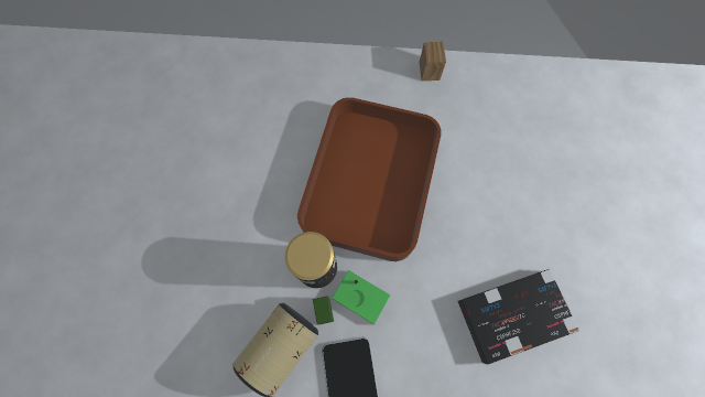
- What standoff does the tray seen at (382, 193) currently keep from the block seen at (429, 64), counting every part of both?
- 9 centimeters
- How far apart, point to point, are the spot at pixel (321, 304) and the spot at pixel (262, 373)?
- 12 centimeters
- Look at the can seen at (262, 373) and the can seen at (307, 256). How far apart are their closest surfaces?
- 4 centimeters
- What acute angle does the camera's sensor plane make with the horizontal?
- 18 degrees
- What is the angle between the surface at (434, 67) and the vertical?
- 1 degree
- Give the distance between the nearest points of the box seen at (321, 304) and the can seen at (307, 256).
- 2 centimeters
